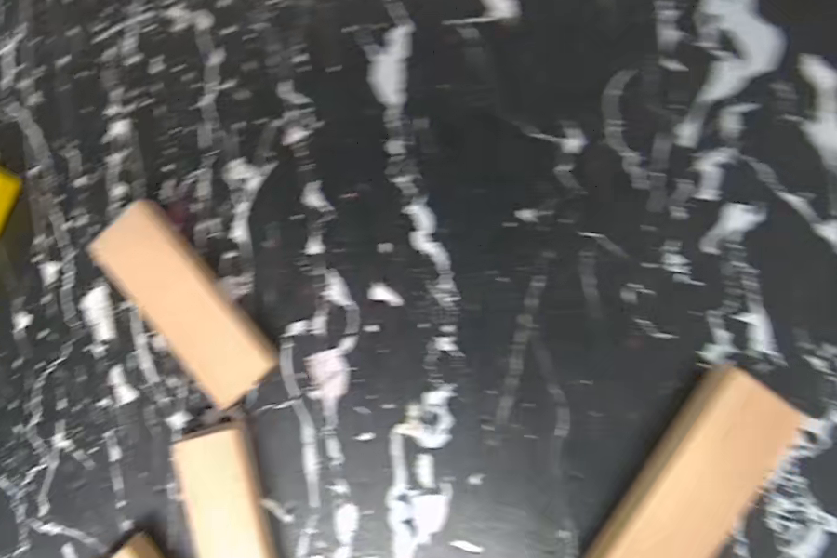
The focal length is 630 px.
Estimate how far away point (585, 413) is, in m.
0.235
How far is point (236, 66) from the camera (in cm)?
24.0
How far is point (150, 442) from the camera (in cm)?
24.7
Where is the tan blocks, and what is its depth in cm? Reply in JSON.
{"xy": [227, 538], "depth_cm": 23.1}
